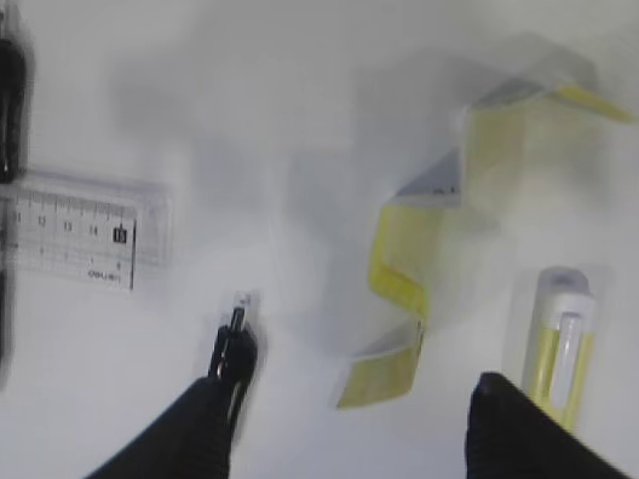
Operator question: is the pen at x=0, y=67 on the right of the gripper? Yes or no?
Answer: no
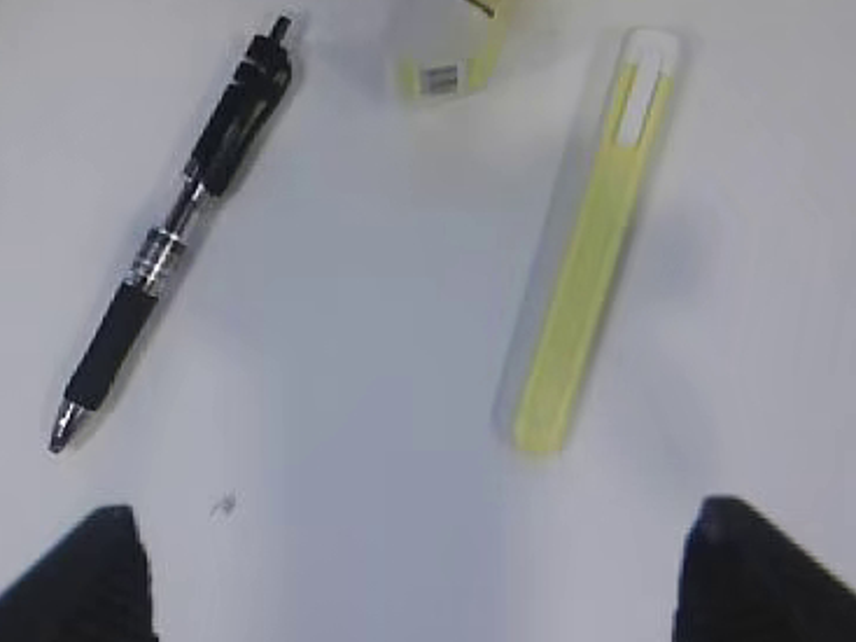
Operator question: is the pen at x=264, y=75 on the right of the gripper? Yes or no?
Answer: no
